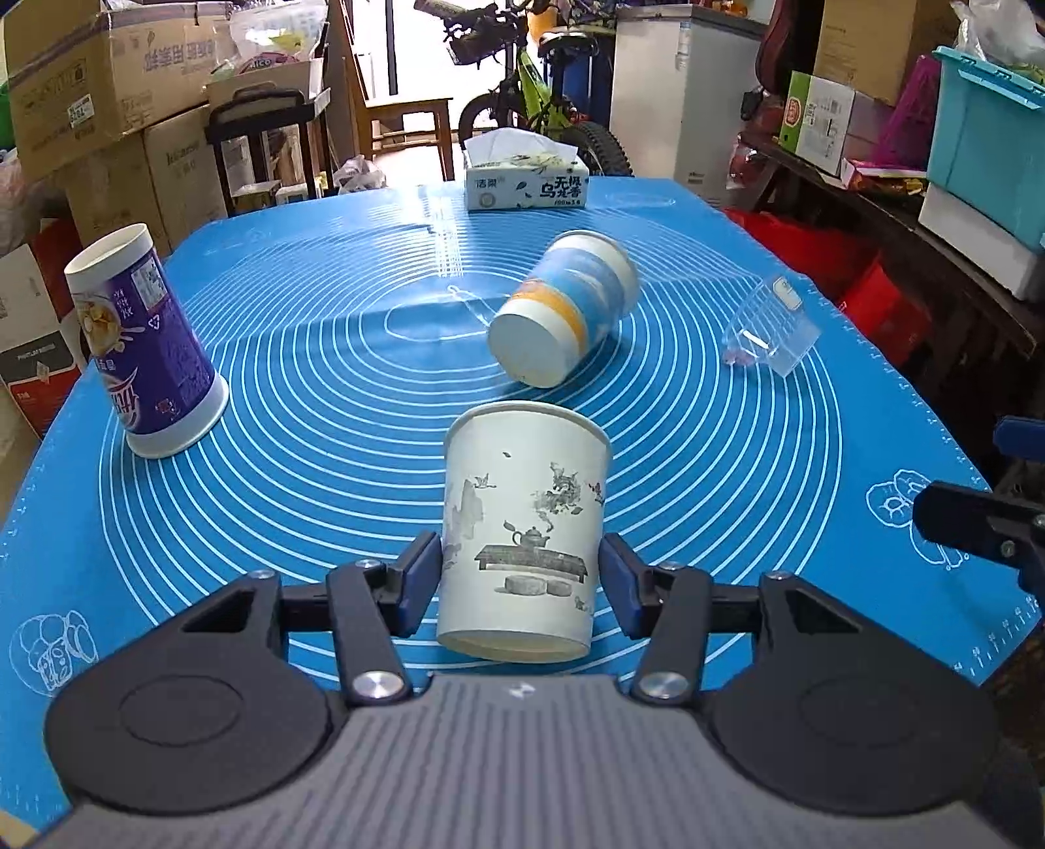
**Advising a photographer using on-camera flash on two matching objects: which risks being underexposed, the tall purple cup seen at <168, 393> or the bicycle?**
The bicycle.

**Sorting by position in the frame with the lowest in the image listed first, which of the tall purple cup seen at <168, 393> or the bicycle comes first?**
The tall purple cup.

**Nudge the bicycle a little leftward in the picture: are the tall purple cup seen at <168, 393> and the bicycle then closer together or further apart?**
Closer together.

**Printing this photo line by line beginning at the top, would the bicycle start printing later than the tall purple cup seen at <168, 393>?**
No.

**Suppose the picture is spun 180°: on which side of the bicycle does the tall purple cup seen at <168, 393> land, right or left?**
Right.

